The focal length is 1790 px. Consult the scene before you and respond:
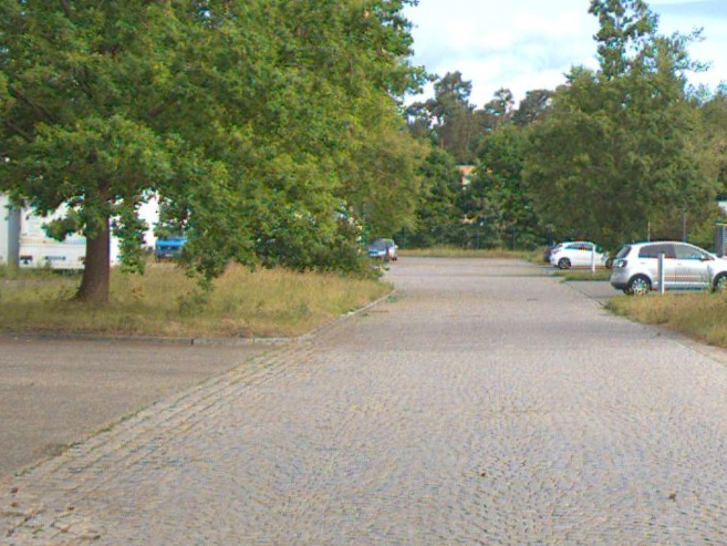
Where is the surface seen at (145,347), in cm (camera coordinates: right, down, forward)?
(-309, 102, 2625)

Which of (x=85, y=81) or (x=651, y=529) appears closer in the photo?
(x=651, y=529)

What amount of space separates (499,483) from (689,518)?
1817mm

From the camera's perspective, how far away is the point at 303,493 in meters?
11.2

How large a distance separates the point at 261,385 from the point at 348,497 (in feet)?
29.8

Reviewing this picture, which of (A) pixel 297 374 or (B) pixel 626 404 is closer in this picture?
(B) pixel 626 404

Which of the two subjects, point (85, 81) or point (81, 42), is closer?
point (81, 42)

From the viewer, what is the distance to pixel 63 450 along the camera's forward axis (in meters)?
13.4

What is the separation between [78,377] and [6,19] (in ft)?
26.5

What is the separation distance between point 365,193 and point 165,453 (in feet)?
132

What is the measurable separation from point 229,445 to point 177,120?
14.1 m

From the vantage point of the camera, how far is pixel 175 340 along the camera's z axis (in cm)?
2771

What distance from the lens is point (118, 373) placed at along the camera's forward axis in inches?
828

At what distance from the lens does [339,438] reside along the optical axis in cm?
1429

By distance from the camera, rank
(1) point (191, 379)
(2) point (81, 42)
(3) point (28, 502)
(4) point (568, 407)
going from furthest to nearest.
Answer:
(2) point (81, 42)
(1) point (191, 379)
(4) point (568, 407)
(3) point (28, 502)

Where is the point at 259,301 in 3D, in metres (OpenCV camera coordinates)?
(-2.04, 0.54, 36.12)

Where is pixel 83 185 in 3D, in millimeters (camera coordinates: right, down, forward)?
(-3943, -1183, 26096)

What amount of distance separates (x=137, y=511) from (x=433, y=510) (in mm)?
1724

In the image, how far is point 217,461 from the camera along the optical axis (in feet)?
42.1

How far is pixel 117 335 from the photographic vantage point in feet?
91.7

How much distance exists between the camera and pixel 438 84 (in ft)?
95.5

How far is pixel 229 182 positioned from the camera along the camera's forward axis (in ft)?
91.2

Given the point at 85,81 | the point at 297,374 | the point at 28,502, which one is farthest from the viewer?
the point at 85,81
